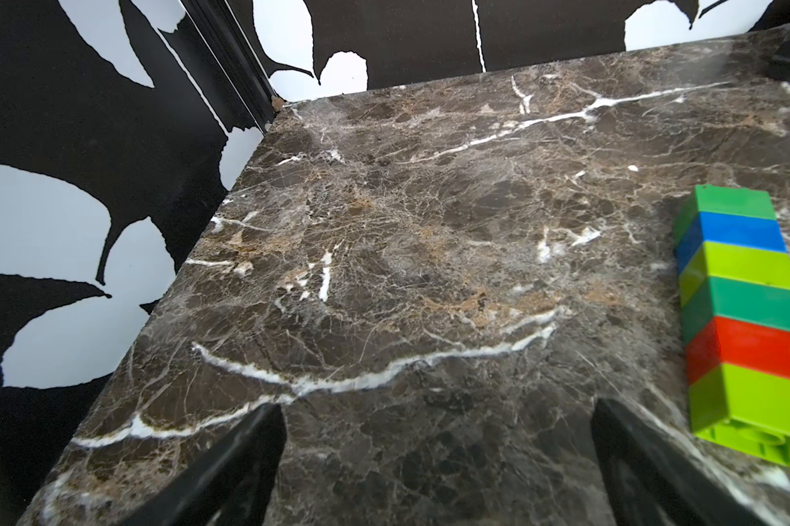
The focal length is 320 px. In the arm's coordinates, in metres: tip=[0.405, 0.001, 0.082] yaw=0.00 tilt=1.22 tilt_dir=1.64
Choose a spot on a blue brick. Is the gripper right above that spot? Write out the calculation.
Blue brick: at (732, 229)
Where the gripper would land: (459, 459)
Offset right in the image ≈ 0.142 m
Offset up in the image ≈ 0.078 m
Image right, in the arm's axes = (cos(yaw), sin(yaw)) = (cos(0.00), sin(0.00)) = (1.000, 0.000)
Image up, in the arm's axes = (-sin(yaw), cos(yaw)) = (0.000, 1.000)
Move = offset right × image right + offset up × image up = 0.142 × (1.000, 0.000) + 0.078 × (0.000, 1.000) = (0.142, 0.078) m
Target = tip + move = (0.405, 0.001) + (0.142, 0.078) = (0.547, 0.079) m
Distance to move = √(0.142² + 0.078²) = 0.162 m
Lined up (within 0.02 m)? 0.162 ≥ 0.02, so no
